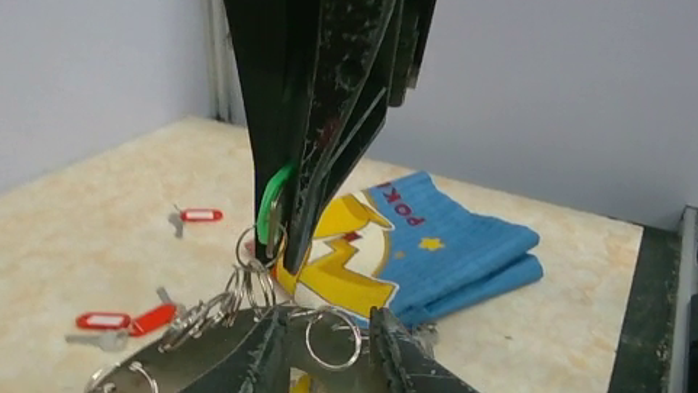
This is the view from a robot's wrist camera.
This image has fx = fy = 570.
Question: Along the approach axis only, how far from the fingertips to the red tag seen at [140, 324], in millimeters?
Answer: The remaining forward travel before the fingers are even with the red tag seen at [140, 324] is 184 millimeters.

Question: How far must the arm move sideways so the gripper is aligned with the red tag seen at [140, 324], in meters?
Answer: Seen from the wrist camera, the red tag seen at [140, 324] is offset from the fingertips by 0.165 meters to the left.

